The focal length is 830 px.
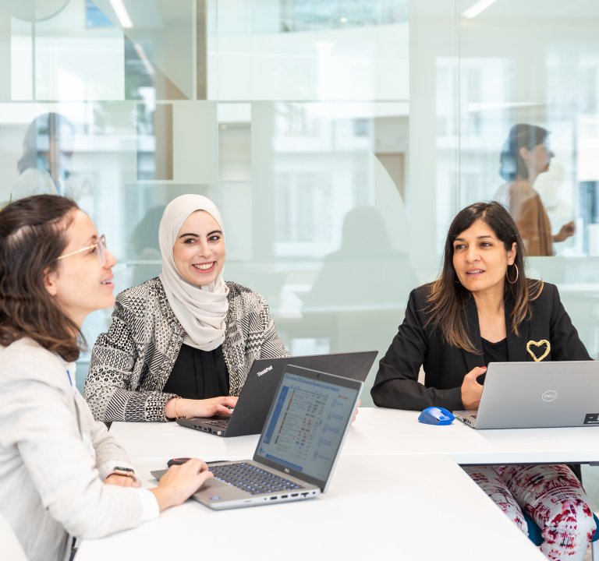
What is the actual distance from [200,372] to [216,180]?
1.79 metres

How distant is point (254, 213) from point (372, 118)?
820mm

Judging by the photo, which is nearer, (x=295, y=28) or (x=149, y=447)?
(x=149, y=447)

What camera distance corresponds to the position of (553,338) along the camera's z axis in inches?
115

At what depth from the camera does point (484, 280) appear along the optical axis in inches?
113

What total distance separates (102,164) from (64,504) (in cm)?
318

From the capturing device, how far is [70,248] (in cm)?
174

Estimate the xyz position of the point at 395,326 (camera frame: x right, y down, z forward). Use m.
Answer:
(0.53, 0.25, 4.57)

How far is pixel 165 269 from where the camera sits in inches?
115

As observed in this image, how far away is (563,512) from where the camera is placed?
7.67ft

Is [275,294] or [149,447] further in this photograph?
[275,294]

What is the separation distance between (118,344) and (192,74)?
2169 millimetres

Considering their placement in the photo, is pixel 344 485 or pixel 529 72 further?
pixel 529 72

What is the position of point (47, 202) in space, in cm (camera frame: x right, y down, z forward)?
(-53, -16, 174)

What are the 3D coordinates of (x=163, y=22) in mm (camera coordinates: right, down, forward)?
(-722, -1371, 4414)

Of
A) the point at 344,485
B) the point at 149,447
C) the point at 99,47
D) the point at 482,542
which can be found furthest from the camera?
the point at 99,47

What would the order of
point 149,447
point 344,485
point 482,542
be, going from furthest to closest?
1. point 149,447
2. point 344,485
3. point 482,542

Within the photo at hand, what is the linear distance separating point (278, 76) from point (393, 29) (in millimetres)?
669

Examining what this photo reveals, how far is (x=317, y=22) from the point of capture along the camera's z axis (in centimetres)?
448

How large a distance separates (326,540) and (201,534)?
0.23 m

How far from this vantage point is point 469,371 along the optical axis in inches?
113

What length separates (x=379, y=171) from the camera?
4.51 metres

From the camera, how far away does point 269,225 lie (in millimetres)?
4492
